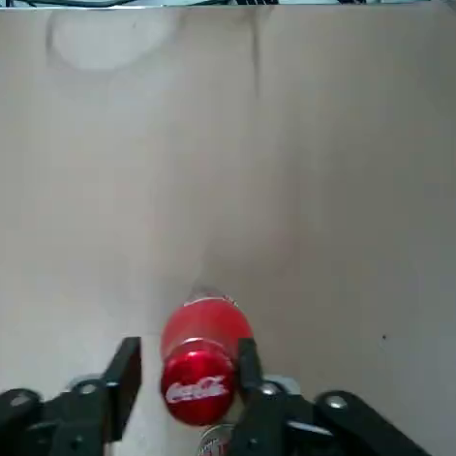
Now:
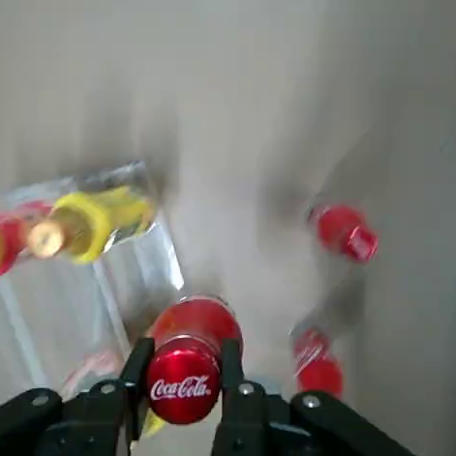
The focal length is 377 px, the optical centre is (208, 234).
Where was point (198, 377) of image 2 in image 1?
moved
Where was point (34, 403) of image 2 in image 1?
on the gripper
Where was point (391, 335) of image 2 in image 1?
out of view
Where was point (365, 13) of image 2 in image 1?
[248, 172]
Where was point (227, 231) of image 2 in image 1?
out of view
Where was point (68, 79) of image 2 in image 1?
out of view
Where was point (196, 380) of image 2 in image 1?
moved
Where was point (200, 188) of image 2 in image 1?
hidden
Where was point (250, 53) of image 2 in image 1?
[90, 224]
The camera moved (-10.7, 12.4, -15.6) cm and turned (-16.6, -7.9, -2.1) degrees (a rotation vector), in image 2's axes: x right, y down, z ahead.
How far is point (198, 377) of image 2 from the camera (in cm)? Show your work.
Match in image 1: it moved, so can't triangulate
Depth by eye ≈ 12.6 cm
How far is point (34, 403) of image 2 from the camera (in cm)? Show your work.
Match in image 1: it moves with the camera, so can't triangulate
Depth by eye ≈ 10.0 cm
